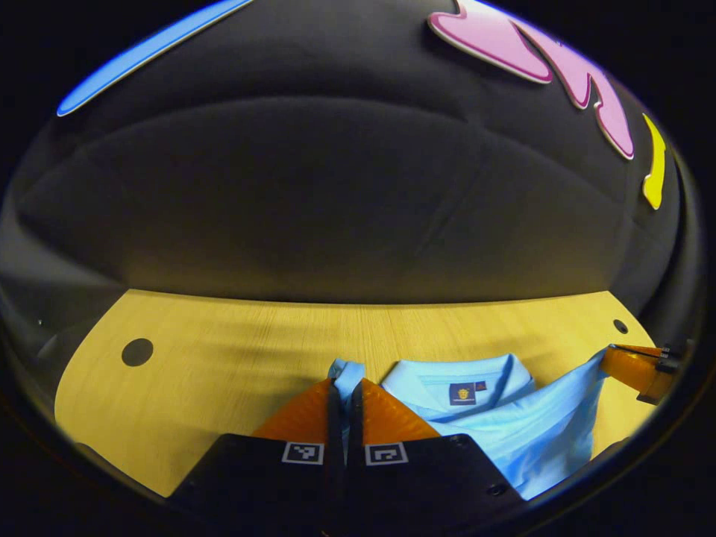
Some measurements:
The spot at (336, 379) and the spot at (207, 408): which one is nearer to the camera? spot at (336, 379)
Distance from camera: which is greater, the spot at (226, 221) or the spot at (296, 156)? spot at (226, 221)
What is the depth value of the spot at (186, 424)? Answer in cm. 12.6
How far is the spot at (496, 413) from me, looking through this camera? Answer in cm. 15.4
From the camera, how far is the spot at (162, 219)? Answer in cm. 17.1
